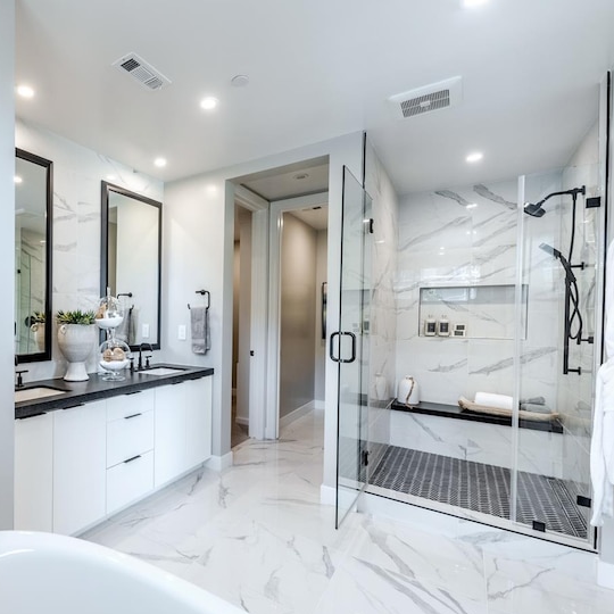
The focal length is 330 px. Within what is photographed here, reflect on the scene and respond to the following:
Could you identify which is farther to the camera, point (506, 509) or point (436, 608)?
point (506, 509)

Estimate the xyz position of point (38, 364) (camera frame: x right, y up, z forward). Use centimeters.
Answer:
(-180, -39, 229)

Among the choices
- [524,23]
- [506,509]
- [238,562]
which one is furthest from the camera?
[506,509]

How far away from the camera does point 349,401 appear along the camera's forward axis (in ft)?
7.37

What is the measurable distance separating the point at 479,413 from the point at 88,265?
3515 millimetres

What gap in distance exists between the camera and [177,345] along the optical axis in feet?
10.2

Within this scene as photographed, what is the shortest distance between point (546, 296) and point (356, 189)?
172 cm

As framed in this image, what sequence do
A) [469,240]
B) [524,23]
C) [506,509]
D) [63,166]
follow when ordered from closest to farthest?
[524,23] < [506,509] < [63,166] < [469,240]

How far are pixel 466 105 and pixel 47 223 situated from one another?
2841 millimetres

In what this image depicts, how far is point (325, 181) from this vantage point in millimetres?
3218

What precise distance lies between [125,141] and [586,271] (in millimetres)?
3391

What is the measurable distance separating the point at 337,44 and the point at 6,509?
2433 millimetres

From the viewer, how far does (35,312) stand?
2.30 metres

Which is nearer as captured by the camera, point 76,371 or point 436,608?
point 436,608

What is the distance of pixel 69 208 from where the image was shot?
99.5 inches

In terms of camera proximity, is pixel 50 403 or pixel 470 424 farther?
pixel 470 424

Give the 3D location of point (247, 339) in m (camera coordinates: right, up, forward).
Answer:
(-0.69, -0.39, 3.92)

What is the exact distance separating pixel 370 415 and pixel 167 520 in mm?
1570

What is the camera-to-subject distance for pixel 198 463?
274 centimetres

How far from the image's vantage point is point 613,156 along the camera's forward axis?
1.63 metres

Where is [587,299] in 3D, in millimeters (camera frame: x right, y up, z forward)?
(1862, 47, 2101)

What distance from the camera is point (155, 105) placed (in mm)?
2087

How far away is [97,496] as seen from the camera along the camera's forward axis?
1.99 meters
